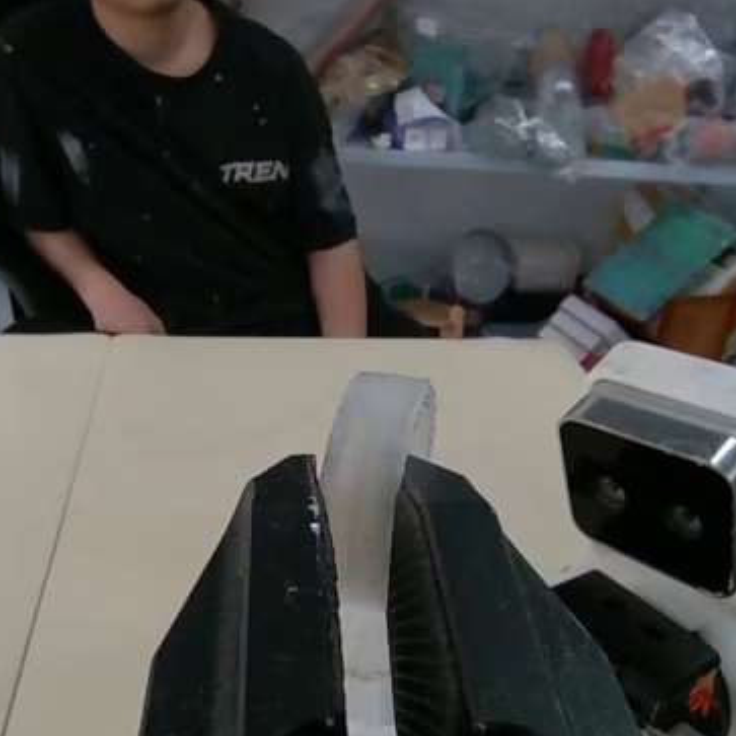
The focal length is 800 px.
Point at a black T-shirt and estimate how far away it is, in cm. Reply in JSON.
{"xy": [179, 153], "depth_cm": 90.5}
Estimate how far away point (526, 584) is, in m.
0.072
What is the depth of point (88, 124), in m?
0.891
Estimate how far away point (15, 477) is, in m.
0.492
